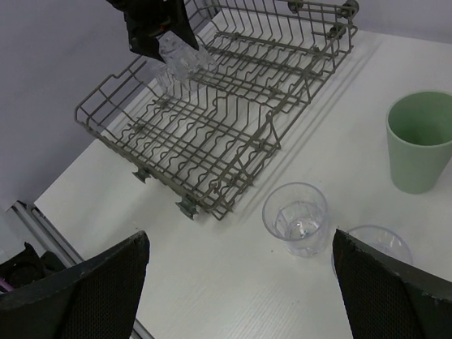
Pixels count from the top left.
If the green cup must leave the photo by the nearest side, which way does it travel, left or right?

right

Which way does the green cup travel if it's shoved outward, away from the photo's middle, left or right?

right

